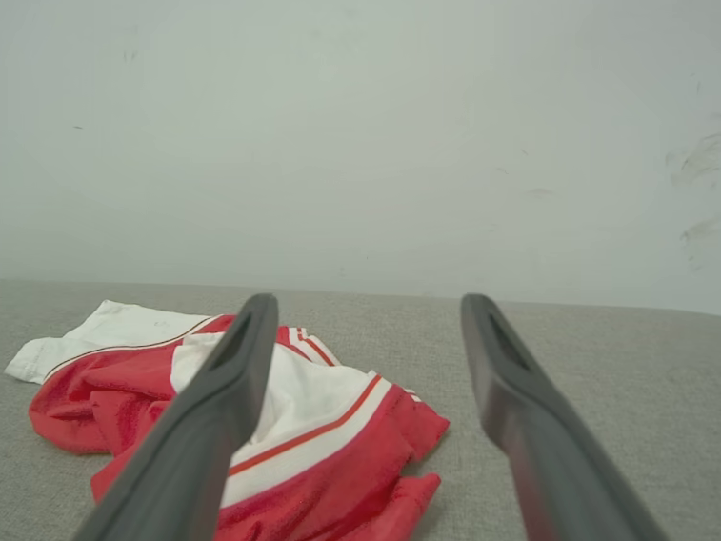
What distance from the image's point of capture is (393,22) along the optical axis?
1.819 feet

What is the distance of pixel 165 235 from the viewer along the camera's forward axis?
0.72m

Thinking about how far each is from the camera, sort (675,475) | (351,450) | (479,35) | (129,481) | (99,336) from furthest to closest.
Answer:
(479,35) → (99,336) → (675,475) → (351,450) → (129,481)

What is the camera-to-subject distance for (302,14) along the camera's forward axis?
567 mm

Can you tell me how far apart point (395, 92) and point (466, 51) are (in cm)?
9.5

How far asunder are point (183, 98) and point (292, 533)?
23.32 inches

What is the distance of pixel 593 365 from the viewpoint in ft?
1.18

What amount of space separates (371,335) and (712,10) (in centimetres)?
52.0

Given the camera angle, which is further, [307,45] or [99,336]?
[307,45]

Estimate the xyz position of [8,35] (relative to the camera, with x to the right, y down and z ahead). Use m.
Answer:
(-0.486, -0.325, 0.633)

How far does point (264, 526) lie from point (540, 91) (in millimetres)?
552

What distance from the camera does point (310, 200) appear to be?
65.8cm

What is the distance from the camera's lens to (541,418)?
0.07 m

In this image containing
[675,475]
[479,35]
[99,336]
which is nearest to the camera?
[675,475]

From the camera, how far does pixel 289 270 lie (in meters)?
0.71

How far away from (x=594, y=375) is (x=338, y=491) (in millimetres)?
232

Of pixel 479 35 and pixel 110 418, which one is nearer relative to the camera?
pixel 110 418

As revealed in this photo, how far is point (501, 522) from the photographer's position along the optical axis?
0.23m

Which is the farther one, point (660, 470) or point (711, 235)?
point (711, 235)

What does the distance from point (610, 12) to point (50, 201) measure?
81.4cm

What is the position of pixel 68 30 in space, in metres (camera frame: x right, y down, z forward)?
(-0.391, -0.322, 0.619)

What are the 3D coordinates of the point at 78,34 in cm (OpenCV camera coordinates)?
(-37.6, -31.5, 61.8)

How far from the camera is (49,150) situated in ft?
2.27
